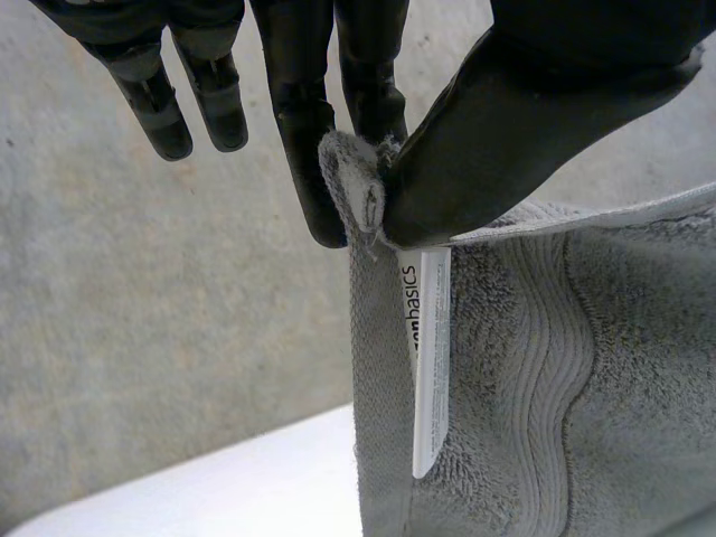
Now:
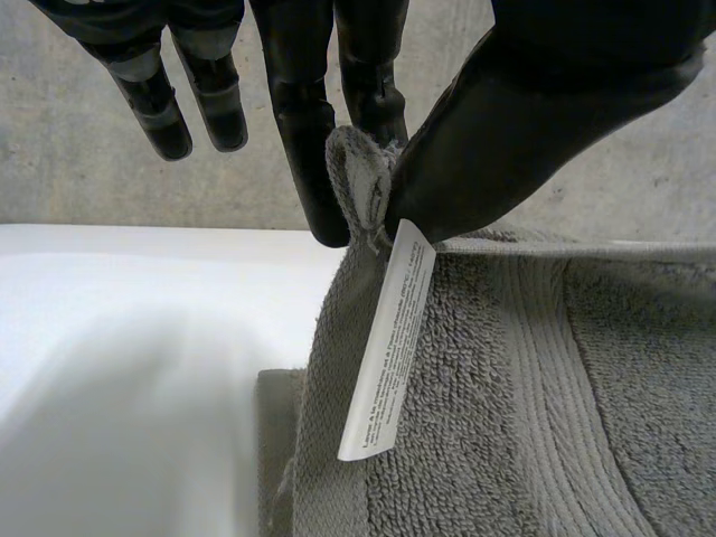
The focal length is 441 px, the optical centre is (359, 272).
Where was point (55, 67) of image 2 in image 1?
[56, 375]
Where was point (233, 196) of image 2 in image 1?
[221, 420]
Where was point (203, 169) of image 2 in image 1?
[191, 408]
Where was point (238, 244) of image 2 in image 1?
[237, 471]
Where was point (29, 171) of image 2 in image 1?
[48, 465]
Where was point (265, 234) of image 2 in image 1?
[257, 445]
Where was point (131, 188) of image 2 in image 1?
[135, 445]
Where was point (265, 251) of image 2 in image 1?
[261, 472]
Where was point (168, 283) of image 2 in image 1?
out of view
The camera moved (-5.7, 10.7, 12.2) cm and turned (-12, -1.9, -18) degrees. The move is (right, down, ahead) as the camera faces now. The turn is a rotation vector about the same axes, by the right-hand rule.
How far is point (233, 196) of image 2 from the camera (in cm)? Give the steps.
Same point in image 1: (221, 420)
Lens distortion: small
Without the rotation = (221, 420) rotated by (12, 1.9, 18) degrees = (218, 279)
Shift in y = 279 - 196 = 83 px
Pixels from centre = 279 - 272 = 7 px
Depth = (focal length * move down - pixels from centre * move ahead) / shift = (441 * 10.7 - 7 * 12.2) / 83 = (4718.7 - 85.4) / 83 = 4633.3 / 83 = 55.8 cm
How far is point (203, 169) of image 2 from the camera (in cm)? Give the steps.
Same point in image 1: (191, 408)
Lens distortion: small
Without the rotation = (191, 408) rotated by (12, 1.9, 18) degrees = (194, 259)
Shift in y = 259 - 169 = 90 px
Pixels from centre = 259 - 272 = -13 px
Depth = (focal length * move down - pixels from centre * move ahead) / shift = (441 * 10.7 - (-13) * 12.2) / 90 = (4718.7 - (-158.6)) / 90 = 4877.3 / 90 = 54.2 cm
